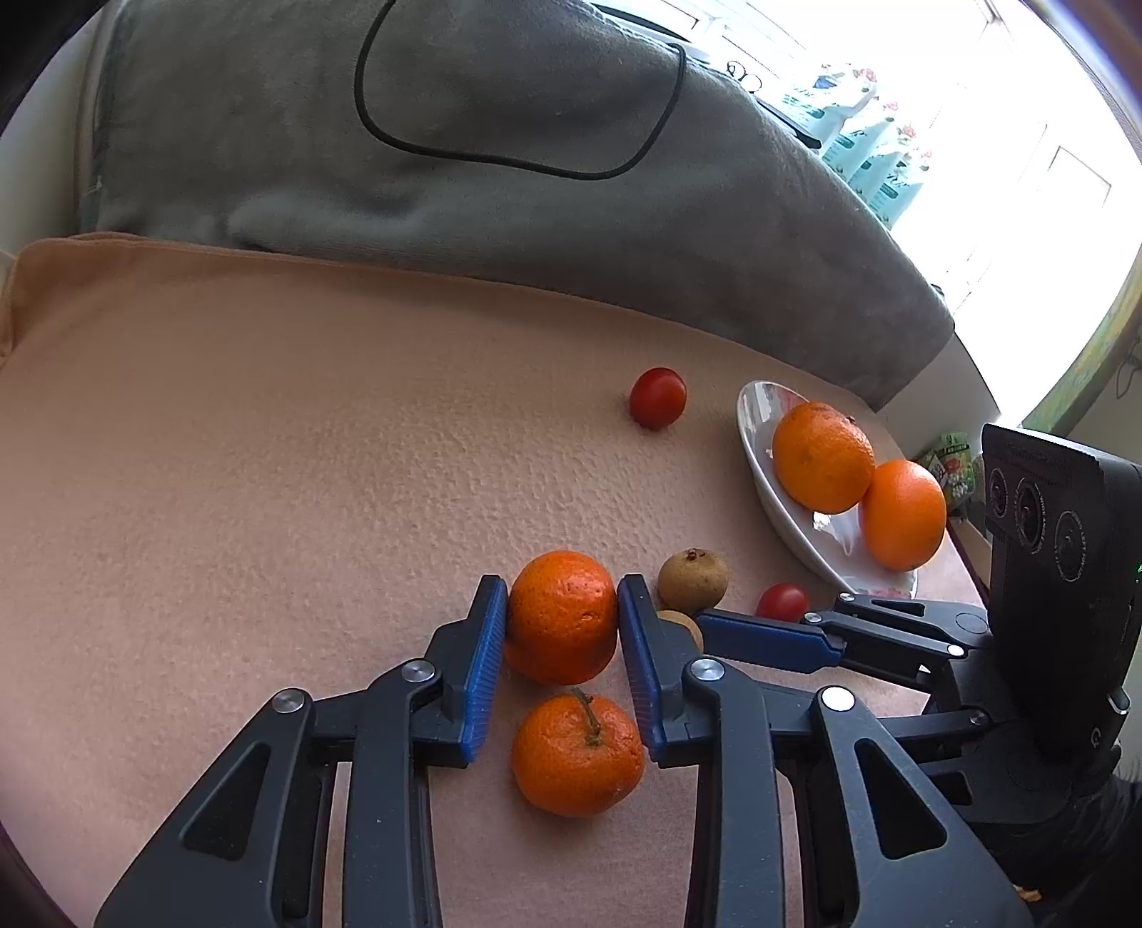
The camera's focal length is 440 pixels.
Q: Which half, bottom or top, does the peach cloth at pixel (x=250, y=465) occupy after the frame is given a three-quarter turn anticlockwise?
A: top
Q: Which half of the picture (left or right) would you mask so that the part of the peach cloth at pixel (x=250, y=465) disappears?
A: left
